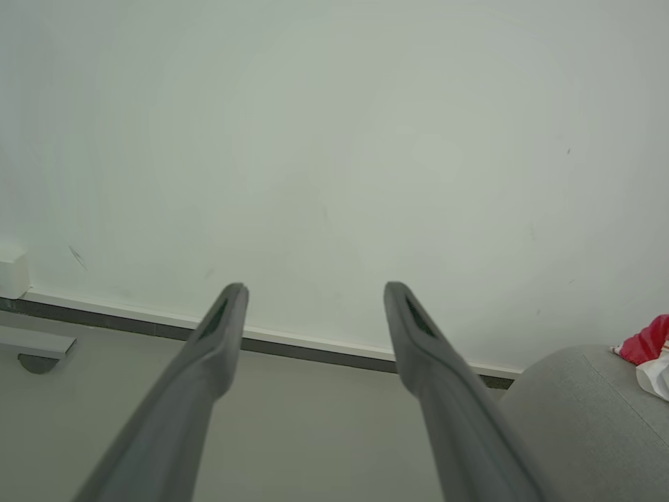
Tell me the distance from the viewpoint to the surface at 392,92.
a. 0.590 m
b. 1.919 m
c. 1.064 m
a

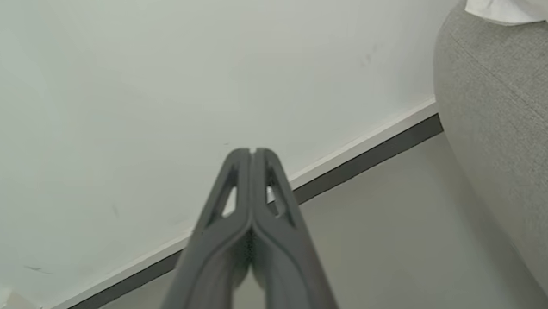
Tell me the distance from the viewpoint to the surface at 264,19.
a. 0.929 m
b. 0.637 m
b

